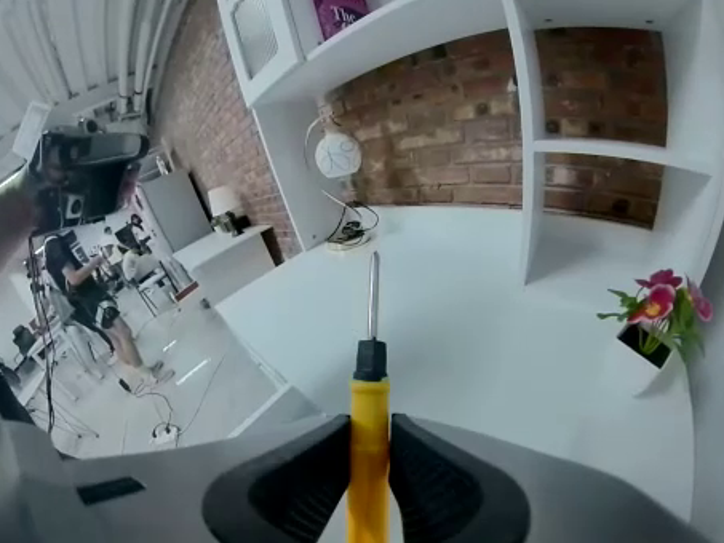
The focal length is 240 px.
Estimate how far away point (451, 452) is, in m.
0.073
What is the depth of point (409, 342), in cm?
38.4
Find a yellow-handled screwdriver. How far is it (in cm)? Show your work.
Location: (368, 416)
Endpoints: (350, 417), (389, 417)
Span in the image = 389 - 350 = 39 px
True span ≈ 1.8 cm
Depth = focal length * true span / span in the image = 240 * 1.8 / 39 = 11.1 cm
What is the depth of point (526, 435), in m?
0.226
